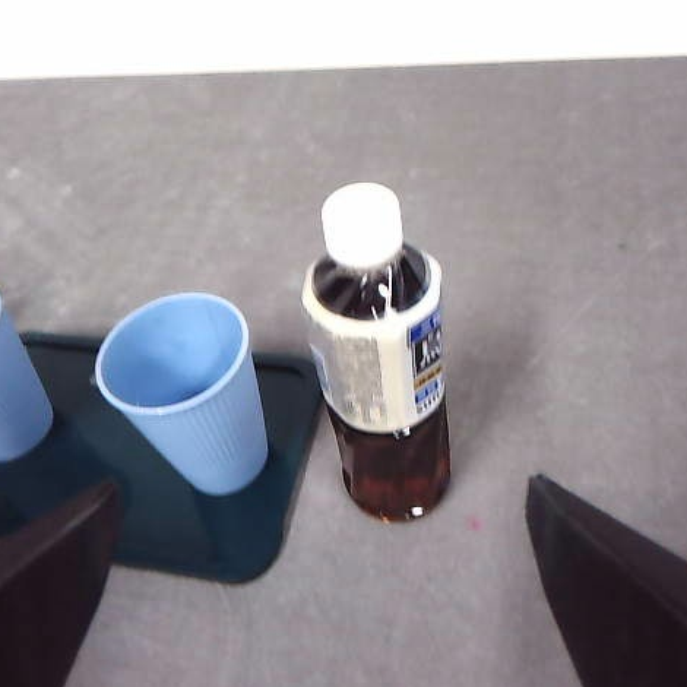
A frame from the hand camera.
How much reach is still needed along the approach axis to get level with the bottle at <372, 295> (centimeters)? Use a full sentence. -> Projected onto the approach axis, the distance from the fingertips to the bottle at <372, 295> comes to 15 centimeters.
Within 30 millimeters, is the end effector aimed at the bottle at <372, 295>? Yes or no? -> yes
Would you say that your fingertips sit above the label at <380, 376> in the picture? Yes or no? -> No.
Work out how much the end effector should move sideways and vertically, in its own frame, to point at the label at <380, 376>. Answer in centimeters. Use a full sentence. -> The sideways and vertical offset from the gripper's axis to the label at <380, 376> is 2 centimeters right and 4 centimeters down.
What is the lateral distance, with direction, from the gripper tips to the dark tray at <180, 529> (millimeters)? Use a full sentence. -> The arm's lateral step to align the jaws with the dark tray at <180, 529> is 86 millimeters left.
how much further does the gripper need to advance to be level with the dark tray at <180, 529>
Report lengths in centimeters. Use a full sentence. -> Counting only the direction the gripper points, the dark tray at <180, 529> is ahead of the jaw tips by 22 centimeters.
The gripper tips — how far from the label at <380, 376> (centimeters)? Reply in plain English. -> Straight-line range from the fingertips to the label at <380, 376>: 16 centimeters.
